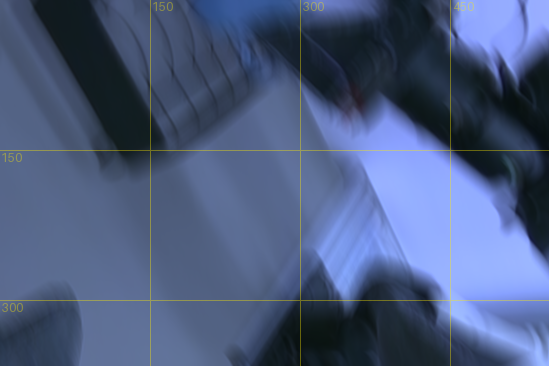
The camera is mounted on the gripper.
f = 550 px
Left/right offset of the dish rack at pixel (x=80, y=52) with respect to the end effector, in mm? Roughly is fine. left by 104 millimeters
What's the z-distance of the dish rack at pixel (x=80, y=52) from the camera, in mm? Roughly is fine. about 392 millimeters
